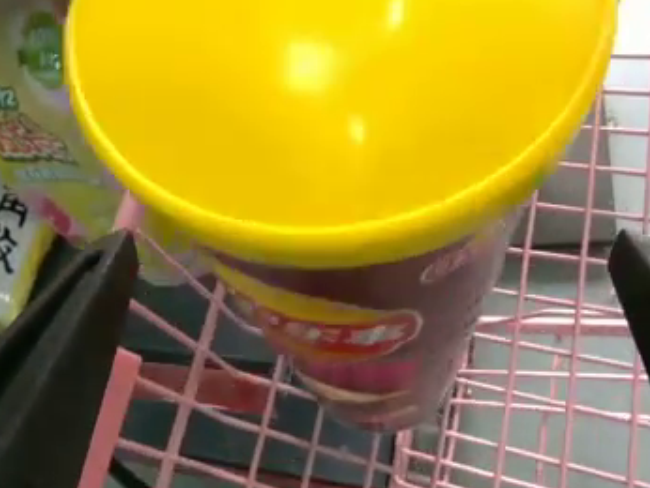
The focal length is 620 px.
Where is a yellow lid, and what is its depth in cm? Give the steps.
Position in the image: (335, 83)
Edge pixels: (74, 101), (592, 101)
Apparent span = 592 − 74 = 518 px
True span ≈ 6.4 cm
Distance from the camera = focal length × true span ÷ apparent span = 620 × 6.4 ÷ 518 = 7.7 cm
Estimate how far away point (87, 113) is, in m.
0.08
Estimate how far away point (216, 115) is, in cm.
7.5
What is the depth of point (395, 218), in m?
0.07
